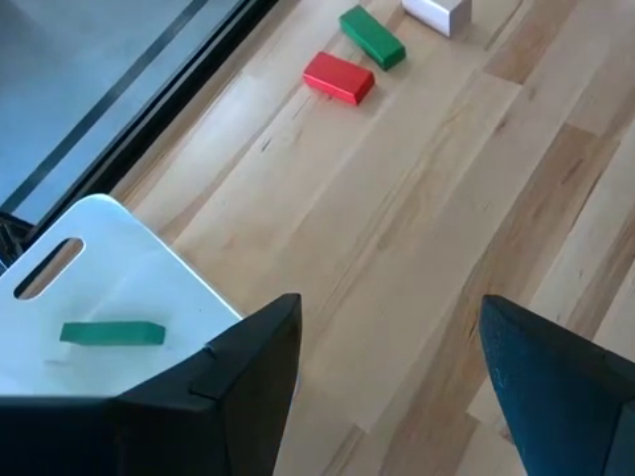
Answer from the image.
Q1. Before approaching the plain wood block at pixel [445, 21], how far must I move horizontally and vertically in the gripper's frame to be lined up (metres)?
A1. It's 0.066 m to the right and 0.110 m up.

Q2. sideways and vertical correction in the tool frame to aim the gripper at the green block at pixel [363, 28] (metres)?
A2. To line the gripper up with the green block at pixel [363, 28] in its own frame, it should move 0.007 m to the left and 0.107 m up.

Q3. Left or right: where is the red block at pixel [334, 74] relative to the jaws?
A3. For the red block at pixel [334, 74], it's left.

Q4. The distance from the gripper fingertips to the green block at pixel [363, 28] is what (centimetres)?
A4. Looks like 36.5 cm.

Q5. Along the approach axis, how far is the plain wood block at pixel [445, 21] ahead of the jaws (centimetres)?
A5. 32.8 cm in the pointing direction.

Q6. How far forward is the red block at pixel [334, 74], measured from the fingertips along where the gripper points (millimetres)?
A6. The red block at pixel [334, 74]: 318 mm.

